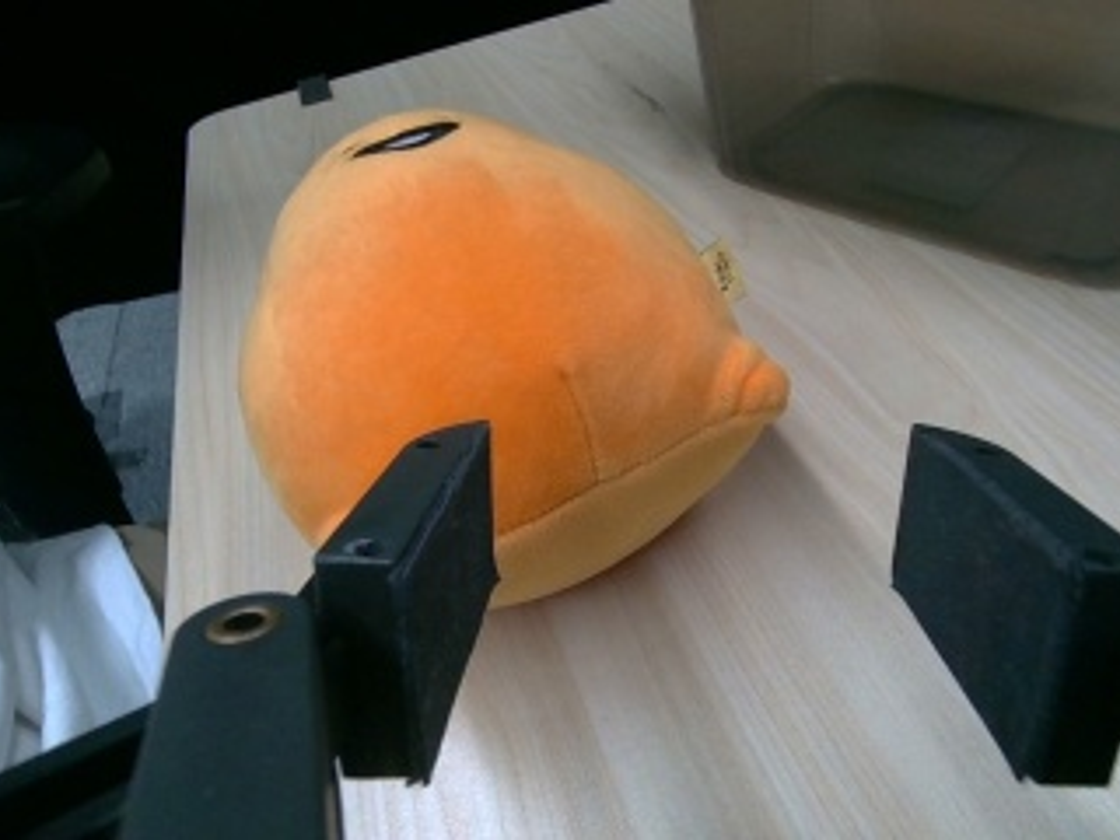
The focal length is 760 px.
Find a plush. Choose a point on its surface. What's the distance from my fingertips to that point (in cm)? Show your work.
Where the fingertips would meet: pixel (682, 464), depth ~ 11.2 cm
Plush: pixel (477, 299), depth ~ 15.6 cm
Forward = object depth - fingertip depth = 15.6 - 11.2 = 4.4 cm
Right of the fingertips ~ -3.8 cm
Down from the fingertips ~ -3.1 cm
Distance = sqrt(forward**2 + right**2 + down**2) = sqrt(4.4**2 + (-3.8)**2 + (-3.1)**2) = 6.6 cm
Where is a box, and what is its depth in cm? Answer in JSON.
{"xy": [1002, 124], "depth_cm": 35.2}
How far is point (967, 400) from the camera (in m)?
0.24
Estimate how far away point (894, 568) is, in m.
0.12
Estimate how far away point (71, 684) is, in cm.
28.5
